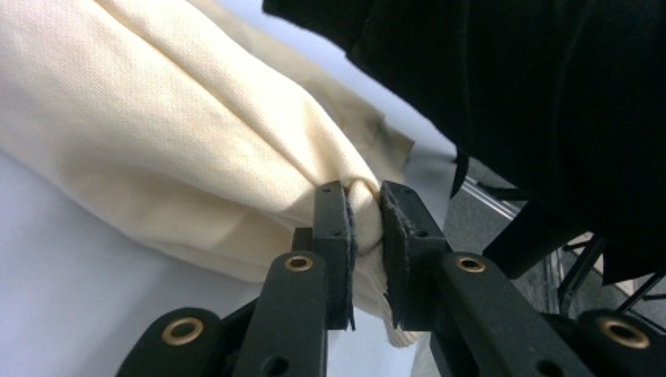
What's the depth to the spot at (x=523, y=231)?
44.1 cm
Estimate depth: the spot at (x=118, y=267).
16.2 cm
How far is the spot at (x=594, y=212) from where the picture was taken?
32.0 cm
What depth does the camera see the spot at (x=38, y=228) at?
15.8 cm
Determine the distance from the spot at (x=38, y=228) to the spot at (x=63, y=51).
11.3 cm
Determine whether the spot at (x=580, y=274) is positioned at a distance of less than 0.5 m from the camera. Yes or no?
no
